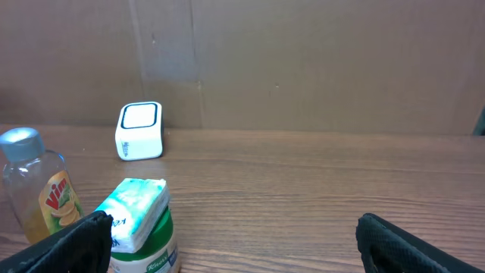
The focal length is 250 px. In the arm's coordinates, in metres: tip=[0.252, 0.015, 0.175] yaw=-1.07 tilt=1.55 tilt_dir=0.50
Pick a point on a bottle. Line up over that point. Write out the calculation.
Bottle: at (44, 200)
Where the gripper would land: below the picture
Offset right in the picture ≈ -0.208 m
Offset up in the picture ≈ 0.129 m
Picture right, in the arm's axes = (cos(yaw), sin(yaw)) = (cos(-1.07), sin(-1.07)) = (0.480, -0.877)
Picture up, in the arm's axes = (-sin(yaw), cos(yaw)) = (0.877, 0.480)
Move = offset right × picture right + offset up × picture up = -0.208 × (0.480, -0.877) + 0.129 × (0.877, 0.480) = (0.013, 0.244) m
New position = tip + move = (0.252, 0.015) + (0.013, 0.244) = (0.265, 0.259) m
Distance to move = √(0.013² + 0.244²) = 0.244 m
Lined up before the move (within 0.02 m)? 0.244 ≥ 0.02, so no
